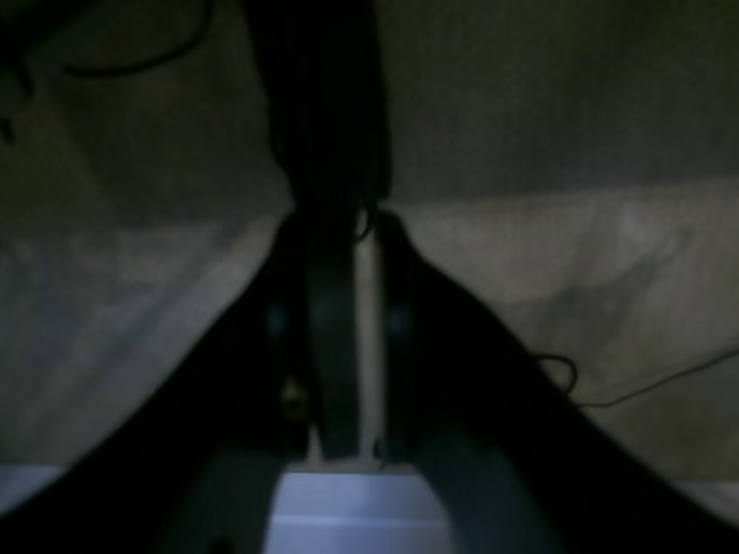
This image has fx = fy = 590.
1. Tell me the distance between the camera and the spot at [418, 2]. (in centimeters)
55.7 centimetres
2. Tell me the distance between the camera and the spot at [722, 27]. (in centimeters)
55.6 centimetres
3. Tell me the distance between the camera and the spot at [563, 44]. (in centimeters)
57.8 centimetres
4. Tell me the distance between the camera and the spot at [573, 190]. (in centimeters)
68.9 centimetres
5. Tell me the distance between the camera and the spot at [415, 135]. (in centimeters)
65.1 centimetres
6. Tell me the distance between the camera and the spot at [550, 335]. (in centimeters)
85.7 centimetres
